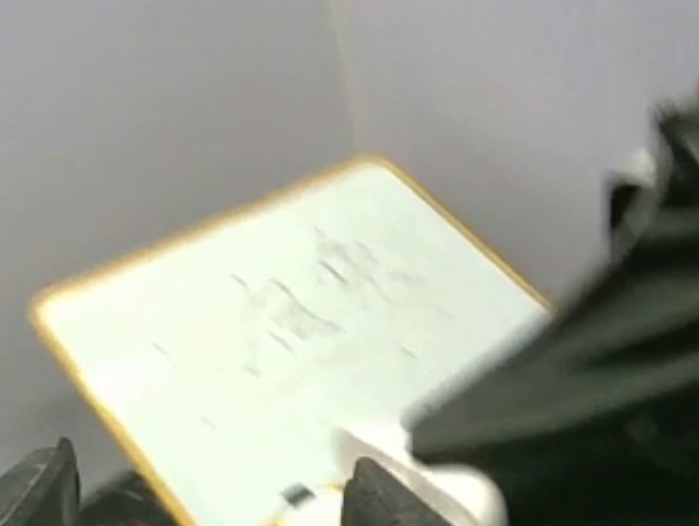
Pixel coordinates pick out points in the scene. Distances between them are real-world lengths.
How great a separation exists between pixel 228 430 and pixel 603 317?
356 mm

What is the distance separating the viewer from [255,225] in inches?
26.33

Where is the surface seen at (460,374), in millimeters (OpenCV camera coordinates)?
(68, 70, 614)

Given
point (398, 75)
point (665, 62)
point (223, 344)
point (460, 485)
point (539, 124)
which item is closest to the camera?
point (460, 485)

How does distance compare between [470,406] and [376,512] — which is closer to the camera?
[376,512]

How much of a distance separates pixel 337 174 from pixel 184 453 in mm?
266

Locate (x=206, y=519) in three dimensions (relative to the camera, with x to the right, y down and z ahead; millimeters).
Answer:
(-77, 138, 508)

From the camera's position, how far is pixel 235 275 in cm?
63.5

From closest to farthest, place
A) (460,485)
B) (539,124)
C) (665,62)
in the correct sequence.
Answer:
(460,485)
(665,62)
(539,124)

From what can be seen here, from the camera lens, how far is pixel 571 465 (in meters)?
0.212

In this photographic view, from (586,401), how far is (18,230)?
0.491 meters

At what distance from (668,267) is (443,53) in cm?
52.8

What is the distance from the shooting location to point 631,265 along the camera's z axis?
23.7 centimetres

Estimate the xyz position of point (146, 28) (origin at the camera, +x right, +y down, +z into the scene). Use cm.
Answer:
(-14.0, -16.1, 67.5)

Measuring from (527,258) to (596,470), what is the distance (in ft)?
1.821

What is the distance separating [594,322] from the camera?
226 millimetres

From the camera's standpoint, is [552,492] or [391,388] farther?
[391,388]

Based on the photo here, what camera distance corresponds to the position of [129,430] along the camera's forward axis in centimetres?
53.7

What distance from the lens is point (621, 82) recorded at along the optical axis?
2.149ft

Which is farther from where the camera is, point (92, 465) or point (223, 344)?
point (92, 465)

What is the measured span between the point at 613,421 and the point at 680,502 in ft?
0.103

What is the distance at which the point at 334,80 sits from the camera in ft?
2.688

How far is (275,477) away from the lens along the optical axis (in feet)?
1.752
